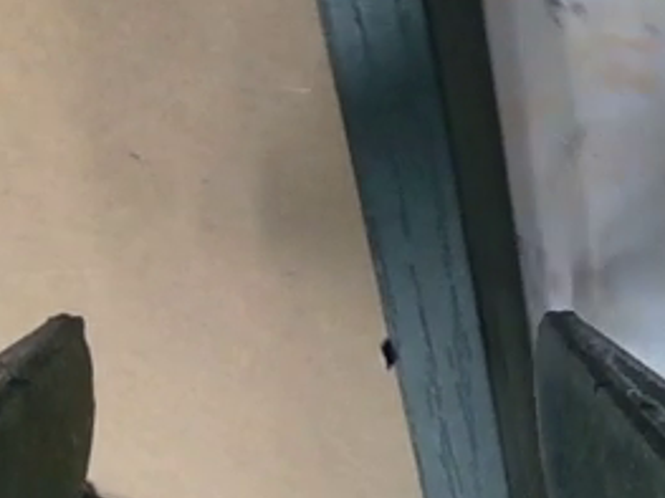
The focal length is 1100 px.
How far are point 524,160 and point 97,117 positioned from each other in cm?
6.7

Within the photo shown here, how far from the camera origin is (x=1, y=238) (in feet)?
0.646

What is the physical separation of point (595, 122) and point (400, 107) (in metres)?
0.025

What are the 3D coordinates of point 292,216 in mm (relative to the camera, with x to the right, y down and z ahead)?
(-6, -5, 160)

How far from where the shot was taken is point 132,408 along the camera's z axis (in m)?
0.207

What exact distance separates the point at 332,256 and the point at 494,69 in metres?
0.038

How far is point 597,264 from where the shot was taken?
0.487ft

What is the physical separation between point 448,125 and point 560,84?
1.5 centimetres

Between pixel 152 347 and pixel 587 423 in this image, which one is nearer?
pixel 587 423

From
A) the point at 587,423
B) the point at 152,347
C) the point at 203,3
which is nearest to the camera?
the point at 587,423

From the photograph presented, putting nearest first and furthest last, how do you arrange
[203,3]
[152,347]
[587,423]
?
[587,423], [203,3], [152,347]

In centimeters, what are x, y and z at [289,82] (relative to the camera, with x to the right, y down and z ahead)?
(-0.6, -2.3, 14.7)

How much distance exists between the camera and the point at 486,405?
0.507ft

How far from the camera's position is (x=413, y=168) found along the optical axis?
0.461ft

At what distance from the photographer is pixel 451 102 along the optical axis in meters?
0.134

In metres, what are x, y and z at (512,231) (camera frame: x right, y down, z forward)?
(0.024, -0.003, 0.149)

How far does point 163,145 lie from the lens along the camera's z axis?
0.540 feet

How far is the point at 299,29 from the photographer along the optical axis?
0.142 meters

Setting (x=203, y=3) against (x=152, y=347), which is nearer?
(x=203, y=3)

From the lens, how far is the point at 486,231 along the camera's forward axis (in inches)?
5.72

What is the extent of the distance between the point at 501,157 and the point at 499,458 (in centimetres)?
4.5

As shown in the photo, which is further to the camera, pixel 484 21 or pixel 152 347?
pixel 152 347

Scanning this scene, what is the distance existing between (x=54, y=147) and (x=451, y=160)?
0.072 meters
